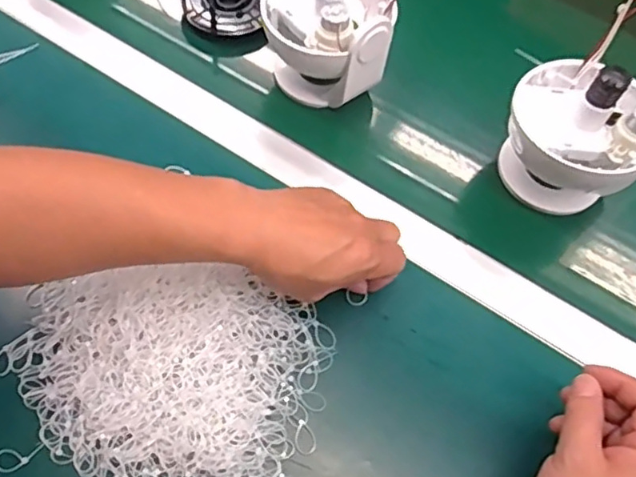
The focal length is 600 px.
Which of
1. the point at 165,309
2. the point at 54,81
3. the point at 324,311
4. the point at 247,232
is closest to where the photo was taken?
the point at 247,232

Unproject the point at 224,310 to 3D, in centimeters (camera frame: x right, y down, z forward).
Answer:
(-7.0, 5.3, 43.7)

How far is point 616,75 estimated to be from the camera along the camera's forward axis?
47.1 cm

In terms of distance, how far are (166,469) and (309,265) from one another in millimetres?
172

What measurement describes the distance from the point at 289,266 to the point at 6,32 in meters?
0.417

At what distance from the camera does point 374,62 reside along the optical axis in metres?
0.540

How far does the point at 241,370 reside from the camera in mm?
423

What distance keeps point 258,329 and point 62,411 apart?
0.154 m

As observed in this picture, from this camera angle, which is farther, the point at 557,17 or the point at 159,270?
the point at 557,17

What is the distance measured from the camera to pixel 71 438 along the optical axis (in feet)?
1.318

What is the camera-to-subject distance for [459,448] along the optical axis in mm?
421

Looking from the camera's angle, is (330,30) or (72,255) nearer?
(72,255)

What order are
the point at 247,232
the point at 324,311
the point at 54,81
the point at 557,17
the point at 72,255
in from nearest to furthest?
the point at 72,255
the point at 247,232
the point at 324,311
the point at 54,81
the point at 557,17

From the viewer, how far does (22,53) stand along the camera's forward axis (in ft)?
1.897

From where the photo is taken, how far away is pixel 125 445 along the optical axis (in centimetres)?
39.5

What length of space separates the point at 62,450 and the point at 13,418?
0.078 meters

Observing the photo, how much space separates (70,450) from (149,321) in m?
0.107

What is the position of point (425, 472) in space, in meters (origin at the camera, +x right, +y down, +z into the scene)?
(0.075, 0.165, 0.415)

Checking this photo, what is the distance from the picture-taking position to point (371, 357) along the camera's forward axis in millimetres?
458

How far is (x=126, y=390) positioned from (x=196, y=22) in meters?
0.386

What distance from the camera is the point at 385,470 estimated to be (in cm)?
41.5

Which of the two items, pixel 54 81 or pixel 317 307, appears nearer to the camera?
pixel 317 307

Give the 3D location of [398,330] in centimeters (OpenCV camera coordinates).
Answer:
(6.2, 7.3, 46.9)
